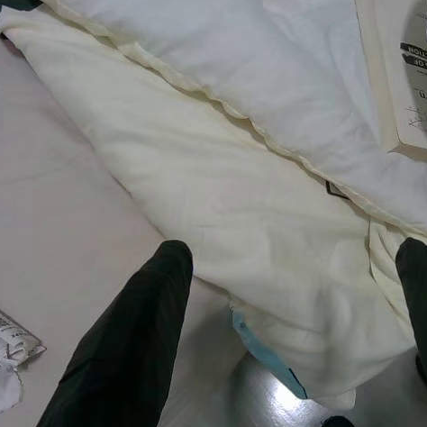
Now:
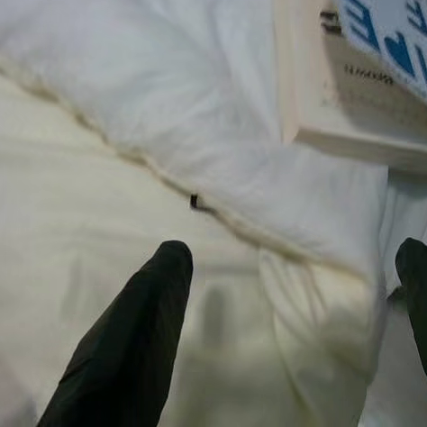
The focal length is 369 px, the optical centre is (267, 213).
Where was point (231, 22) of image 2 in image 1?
[339, 46]
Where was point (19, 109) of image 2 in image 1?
[193, 112]
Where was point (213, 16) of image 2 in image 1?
[325, 40]
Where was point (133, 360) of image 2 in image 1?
on the gripper
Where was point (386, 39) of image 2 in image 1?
out of view
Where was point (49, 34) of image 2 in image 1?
[222, 56]
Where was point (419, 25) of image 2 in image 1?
out of view
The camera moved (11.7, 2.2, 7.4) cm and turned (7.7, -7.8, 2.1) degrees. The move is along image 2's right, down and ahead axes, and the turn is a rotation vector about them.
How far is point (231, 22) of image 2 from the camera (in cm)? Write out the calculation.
Match in image 1: (339, 46)
Lens distortion: small
Corrected for the turn = (339, 46) rotated by (-7.7, 7.8, -2.1) degrees = (383, 95)
Parallax in x = 383 - 231 = 152 px
Pixels from centre = 383 - 267 = 116 px
Depth = (focal length * move right - pixels from centre * move ahead) / parallax = (369 * 11.7 - 116 * 7.4) / 152 = (4317.3 - 858.4) / 152 = 3458.9 / 152 = 22.8 cm
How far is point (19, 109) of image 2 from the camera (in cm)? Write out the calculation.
Match in image 1: (193, 112)
Lens distortion: small
Corrected for the turn = (193, 112) rotated by (-7.7, 7.8, -2.1) degrees = (243, 167)
Parallax in x = 243 - 19 = 224 px
Pixels from centre = 243 - 267 = -24 px
Depth = (focal length * move right - pixels from centre * move ahead) / parallax = (369 * 11.7 - (-24) * 7.4) / 224 = (4317.3 - (-177.6)) / 224 = 4494.9 / 224 = 20.1 cm
